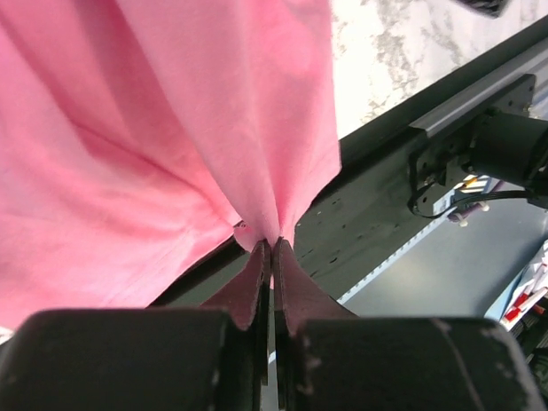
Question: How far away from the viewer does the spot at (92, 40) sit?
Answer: The depth of the spot at (92, 40) is 0.150 m.

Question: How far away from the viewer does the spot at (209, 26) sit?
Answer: The depth of the spot at (209, 26) is 0.155 m.

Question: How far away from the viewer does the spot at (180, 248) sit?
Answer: The depth of the spot at (180, 248) is 0.208 m.

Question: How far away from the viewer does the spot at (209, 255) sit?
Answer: The depth of the spot at (209, 255) is 0.238 m.

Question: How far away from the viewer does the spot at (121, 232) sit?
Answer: The depth of the spot at (121, 232) is 0.184 m.

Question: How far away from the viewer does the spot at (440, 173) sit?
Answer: The depth of the spot at (440, 173) is 0.332 m.

